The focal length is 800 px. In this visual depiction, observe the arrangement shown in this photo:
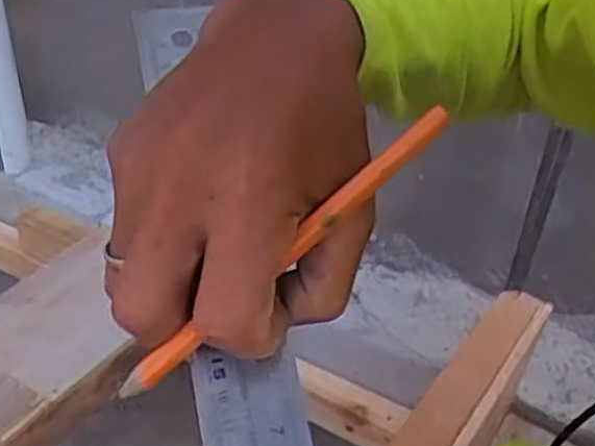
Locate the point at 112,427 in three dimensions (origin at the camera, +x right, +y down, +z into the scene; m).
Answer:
(-0.331, 0.365, 1.422)

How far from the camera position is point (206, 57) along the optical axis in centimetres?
28.3

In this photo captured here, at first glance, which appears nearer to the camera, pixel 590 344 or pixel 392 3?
pixel 392 3

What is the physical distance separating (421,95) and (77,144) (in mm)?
1153

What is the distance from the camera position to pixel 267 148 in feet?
0.790

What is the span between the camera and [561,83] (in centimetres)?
38.5

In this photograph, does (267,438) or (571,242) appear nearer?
(267,438)

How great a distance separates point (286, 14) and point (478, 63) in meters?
0.126

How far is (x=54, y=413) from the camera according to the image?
0.977 meters

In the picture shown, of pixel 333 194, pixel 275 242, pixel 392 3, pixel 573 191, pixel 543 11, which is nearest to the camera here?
pixel 275 242

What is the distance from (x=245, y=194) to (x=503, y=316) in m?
0.696

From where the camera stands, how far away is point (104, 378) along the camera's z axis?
40.90 inches

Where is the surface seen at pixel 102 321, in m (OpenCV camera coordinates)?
(-0.266, 0.134, 1.092)

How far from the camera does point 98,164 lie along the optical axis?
1397mm

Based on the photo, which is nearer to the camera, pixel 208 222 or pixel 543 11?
pixel 208 222

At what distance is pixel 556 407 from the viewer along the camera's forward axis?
994mm

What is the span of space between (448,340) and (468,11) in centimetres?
79.6

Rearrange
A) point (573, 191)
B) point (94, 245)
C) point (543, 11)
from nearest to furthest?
1. point (543, 11)
2. point (573, 191)
3. point (94, 245)

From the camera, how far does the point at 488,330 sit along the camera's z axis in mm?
850

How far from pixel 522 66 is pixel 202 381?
225mm

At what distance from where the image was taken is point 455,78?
376 millimetres

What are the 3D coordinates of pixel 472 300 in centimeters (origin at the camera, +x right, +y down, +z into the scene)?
(24.7, 10.9, 112.7)

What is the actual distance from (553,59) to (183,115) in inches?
8.12
